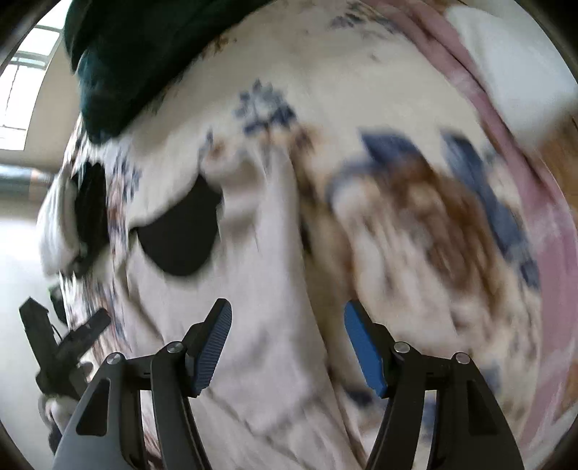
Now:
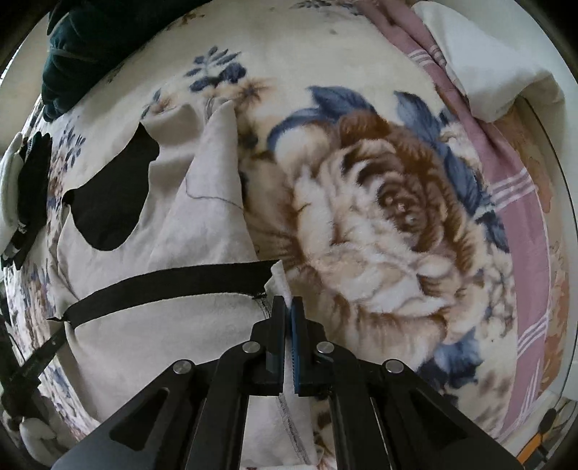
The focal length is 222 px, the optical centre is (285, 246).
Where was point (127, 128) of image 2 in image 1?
[185, 166]
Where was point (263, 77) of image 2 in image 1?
[313, 121]
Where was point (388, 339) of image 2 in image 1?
hidden
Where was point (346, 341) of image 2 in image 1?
hidden
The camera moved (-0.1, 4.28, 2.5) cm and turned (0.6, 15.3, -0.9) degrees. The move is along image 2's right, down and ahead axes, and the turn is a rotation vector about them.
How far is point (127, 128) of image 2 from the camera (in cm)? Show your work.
In image 1: (185, 166)
Lens distortion: too large to triangulate
Depth by eye ≈ 19.6 cm
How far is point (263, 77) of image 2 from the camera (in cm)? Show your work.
In image 1: (313, 121)
Lens distortion: too large to triangulate
Depth by eye ≈ 16.8 cm
